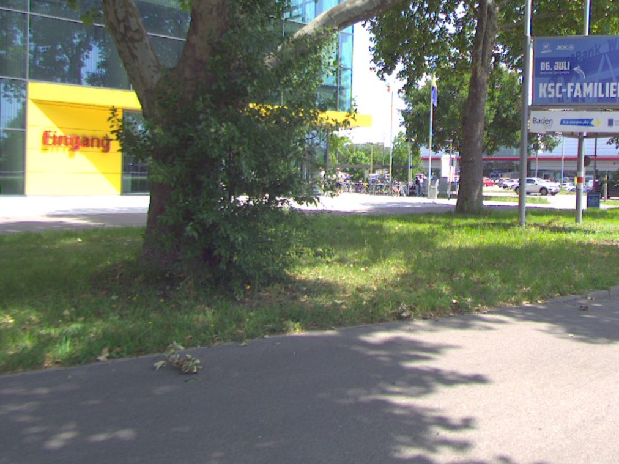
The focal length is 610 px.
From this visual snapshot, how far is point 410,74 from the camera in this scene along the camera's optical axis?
24.5 metres

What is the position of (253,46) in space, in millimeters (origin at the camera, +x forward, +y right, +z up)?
(6074, -565, 1812)

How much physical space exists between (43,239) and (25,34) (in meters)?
19.8

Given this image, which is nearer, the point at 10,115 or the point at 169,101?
the point at 169,101

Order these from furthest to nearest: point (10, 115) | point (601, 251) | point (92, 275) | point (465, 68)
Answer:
1. point (10, 115)
2. point (465, 68)
3. point (601, 251)
4. point (92, 275)

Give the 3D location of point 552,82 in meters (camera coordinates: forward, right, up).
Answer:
(13.28, 5.50, 3.25)

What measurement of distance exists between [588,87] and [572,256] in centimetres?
553

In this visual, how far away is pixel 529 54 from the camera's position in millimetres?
13326

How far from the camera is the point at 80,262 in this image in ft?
26.7

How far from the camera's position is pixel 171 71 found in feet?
21.9

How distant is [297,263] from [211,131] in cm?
270

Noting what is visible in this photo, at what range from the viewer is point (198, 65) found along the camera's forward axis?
20.4ft

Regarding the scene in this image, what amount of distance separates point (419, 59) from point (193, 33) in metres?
17.9

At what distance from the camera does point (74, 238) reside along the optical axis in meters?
11.9

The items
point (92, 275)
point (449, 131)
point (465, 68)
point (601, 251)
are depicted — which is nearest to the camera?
point (92, 275)

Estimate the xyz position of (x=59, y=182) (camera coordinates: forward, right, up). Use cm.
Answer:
(2950, -1189, 232)

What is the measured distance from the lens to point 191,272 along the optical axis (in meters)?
6.27

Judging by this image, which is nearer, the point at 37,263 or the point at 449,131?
the point at 37,263

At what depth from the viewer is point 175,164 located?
579 centimetres

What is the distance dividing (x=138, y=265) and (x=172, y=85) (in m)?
1.84

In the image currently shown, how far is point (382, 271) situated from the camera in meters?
7.43

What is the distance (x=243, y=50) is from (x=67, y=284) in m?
2.87

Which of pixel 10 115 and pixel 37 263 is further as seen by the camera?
pixel 10 115
